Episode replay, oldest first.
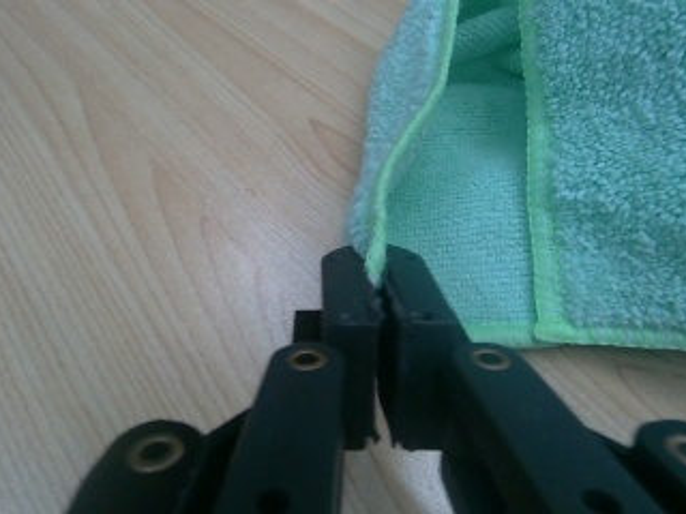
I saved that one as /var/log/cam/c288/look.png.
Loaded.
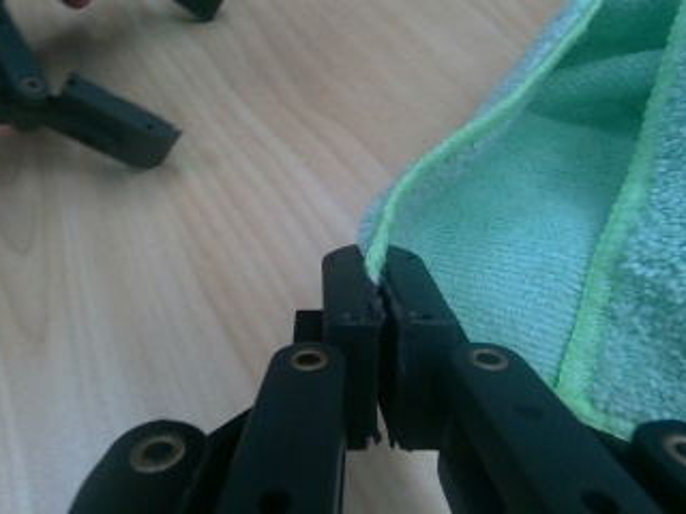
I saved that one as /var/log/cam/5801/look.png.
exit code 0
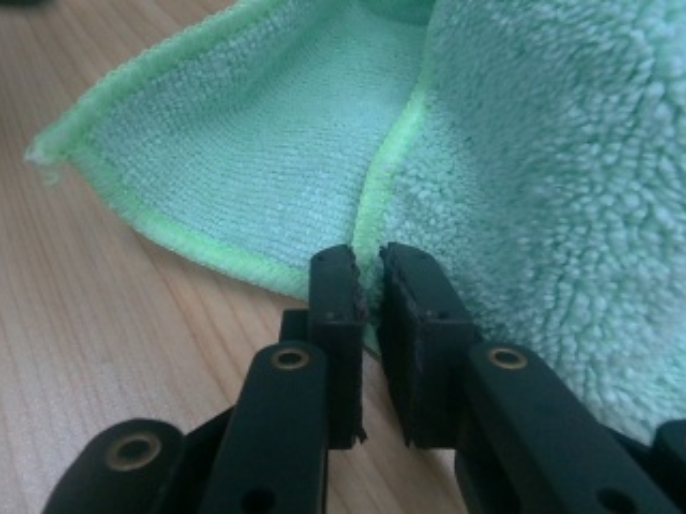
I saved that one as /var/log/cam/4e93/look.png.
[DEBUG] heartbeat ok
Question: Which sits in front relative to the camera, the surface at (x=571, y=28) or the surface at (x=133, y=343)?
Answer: the surface at (x=571, y=28)

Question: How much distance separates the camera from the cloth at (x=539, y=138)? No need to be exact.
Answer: 3 inches

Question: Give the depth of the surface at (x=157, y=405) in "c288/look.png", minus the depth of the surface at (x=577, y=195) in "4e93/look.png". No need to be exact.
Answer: 2 inches

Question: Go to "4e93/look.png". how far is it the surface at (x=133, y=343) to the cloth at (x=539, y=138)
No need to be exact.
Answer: 4 inches

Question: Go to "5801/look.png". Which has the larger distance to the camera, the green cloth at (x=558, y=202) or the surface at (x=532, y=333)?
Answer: the green cloth at (x=558, y=202)

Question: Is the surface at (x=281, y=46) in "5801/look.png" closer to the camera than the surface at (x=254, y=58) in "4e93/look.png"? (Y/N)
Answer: N

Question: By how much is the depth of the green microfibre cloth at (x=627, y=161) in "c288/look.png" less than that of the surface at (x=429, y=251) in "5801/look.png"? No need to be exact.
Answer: 1 inch

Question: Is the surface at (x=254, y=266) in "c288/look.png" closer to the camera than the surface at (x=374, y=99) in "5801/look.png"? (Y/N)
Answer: Y

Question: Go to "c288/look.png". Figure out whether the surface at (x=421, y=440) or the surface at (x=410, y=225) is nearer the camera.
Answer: the surface at (x=421, y=440)

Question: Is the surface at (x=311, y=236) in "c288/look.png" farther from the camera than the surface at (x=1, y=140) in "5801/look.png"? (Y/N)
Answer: N

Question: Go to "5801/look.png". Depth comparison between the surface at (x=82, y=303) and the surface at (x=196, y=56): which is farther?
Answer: the surface at (x=196, y=56)

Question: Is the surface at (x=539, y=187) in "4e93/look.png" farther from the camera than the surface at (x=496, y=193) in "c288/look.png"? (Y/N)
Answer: N

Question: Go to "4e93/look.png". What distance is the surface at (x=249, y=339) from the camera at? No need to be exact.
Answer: 5 inches

